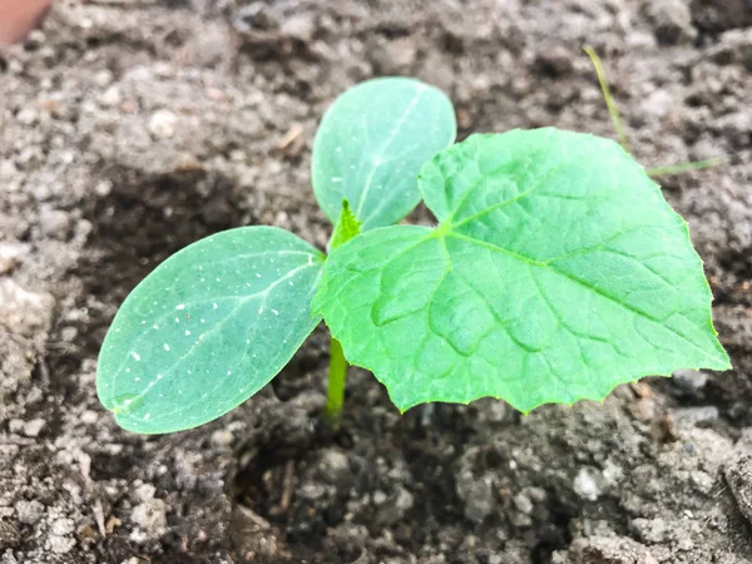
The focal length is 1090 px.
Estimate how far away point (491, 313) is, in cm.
16.6
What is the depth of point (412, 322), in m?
0.167
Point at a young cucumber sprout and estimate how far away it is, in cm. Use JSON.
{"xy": [423, 293], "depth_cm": 16.9}
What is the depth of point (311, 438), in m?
0.208
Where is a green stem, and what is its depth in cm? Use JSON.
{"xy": [336, 350], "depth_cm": 19.0}
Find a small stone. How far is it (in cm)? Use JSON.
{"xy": [694, 415], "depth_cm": 20.4}
